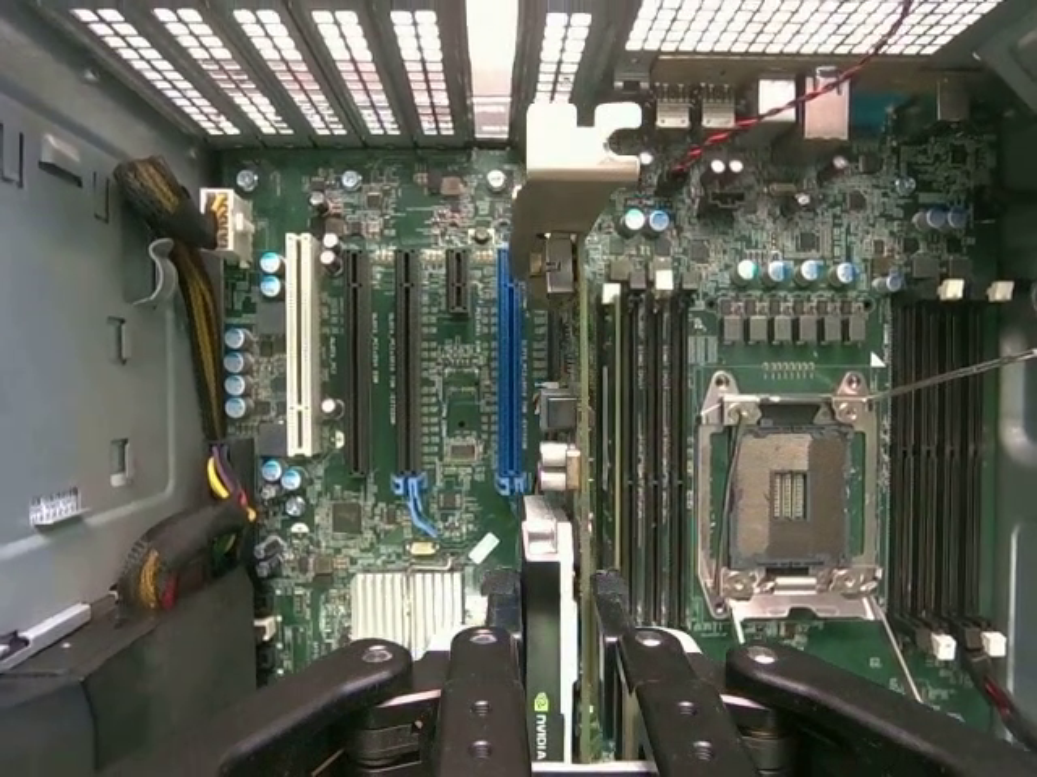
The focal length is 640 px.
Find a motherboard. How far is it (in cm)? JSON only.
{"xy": [439, 407], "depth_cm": 26.0}
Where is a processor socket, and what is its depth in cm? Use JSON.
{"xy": [789, 494], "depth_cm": 26.5}
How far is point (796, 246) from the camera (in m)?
0.264
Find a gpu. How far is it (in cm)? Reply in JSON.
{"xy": [550, 567], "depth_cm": 13.7}
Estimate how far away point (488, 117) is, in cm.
23.1
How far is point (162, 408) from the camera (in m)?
0.225
